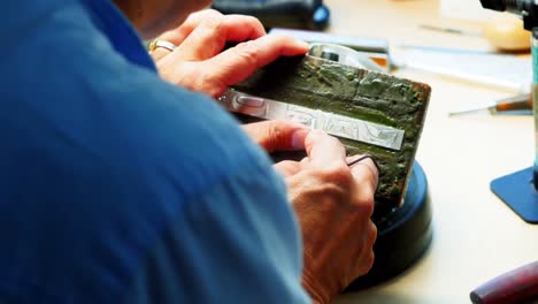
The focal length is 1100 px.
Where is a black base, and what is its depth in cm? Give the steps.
Location: (401, 234)
Edge pixels: (362, 288), (425, 177)
Size in pixels = √((425 − 362)² + (288 − 177)²) = 128 px
True size ≈ 8.4 cm
Distance from the camera = focal length × true size ÷ size in pixels = 1100 × 8.4 ÷ 128 = 72.2 cm
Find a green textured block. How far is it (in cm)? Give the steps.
Location: (353, 105)
Edge pixels: (273, 63), (415, 146)
Size in pixels = √((415 − 273)² + (146 − 63)²) = 164 px
True size ≈ 11.1 cm
Distance from the camera = focal length × true size ÷ size in pixels = 1100 × 11.1 ÷ 164 = 74.5 cm
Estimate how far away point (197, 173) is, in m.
0.48
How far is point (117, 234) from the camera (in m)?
0.47
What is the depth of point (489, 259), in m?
0.74
